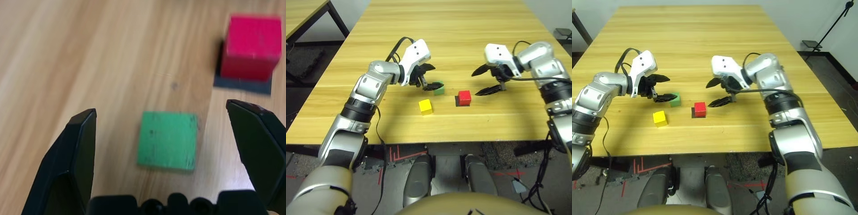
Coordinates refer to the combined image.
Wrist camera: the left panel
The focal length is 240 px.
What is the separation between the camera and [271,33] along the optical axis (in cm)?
18.9

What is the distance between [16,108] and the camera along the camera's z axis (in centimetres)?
24.3

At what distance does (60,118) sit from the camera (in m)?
0.232

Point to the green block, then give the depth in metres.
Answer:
(169, 140), 0.171 metres

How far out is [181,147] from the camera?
0.552 ft

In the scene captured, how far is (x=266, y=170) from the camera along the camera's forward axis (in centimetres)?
8.8

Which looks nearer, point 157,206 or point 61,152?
point 157,206

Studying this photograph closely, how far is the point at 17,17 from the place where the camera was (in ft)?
0.963

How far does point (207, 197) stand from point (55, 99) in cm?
17.2

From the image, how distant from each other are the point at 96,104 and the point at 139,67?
5.7 centimetres

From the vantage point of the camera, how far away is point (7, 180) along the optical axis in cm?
21.6

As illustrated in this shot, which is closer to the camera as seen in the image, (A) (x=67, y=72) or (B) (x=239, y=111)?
(B) (x=239, y=111)

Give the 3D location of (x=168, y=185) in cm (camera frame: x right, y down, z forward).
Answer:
(2.1, 6.4, 19.4)

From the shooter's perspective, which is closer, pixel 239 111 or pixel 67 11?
pixel 239 111

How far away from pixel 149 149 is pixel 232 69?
105mm

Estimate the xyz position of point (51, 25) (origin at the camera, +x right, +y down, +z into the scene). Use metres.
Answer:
(-0.112, -0.100, 0.280)

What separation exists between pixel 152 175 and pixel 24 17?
25.4 cm

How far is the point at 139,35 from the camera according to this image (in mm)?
255
